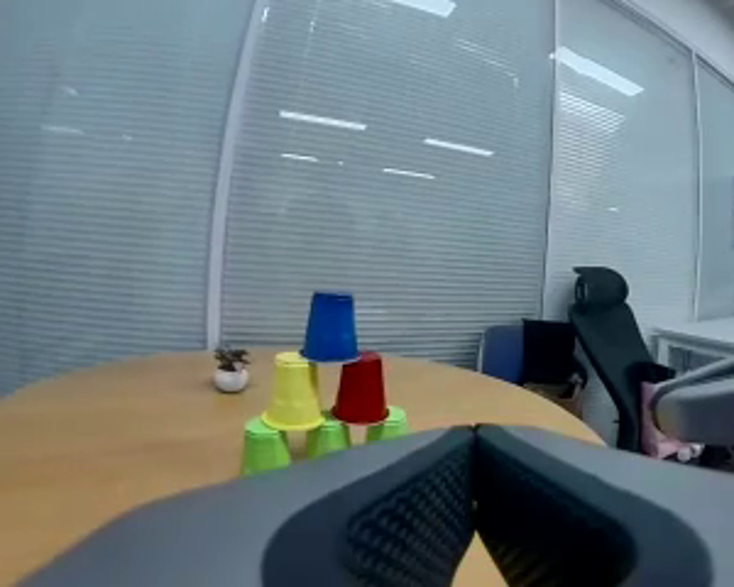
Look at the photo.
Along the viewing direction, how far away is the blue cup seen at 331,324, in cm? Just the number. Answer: 43.8
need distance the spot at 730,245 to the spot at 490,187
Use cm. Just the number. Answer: 179.1
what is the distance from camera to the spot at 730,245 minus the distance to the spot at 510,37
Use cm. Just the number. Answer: 39.9
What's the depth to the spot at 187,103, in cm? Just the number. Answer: 96.8
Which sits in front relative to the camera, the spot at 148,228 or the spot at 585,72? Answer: spot at 148,228
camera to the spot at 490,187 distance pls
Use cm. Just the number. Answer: 117.2
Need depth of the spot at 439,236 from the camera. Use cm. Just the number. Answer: 115.8
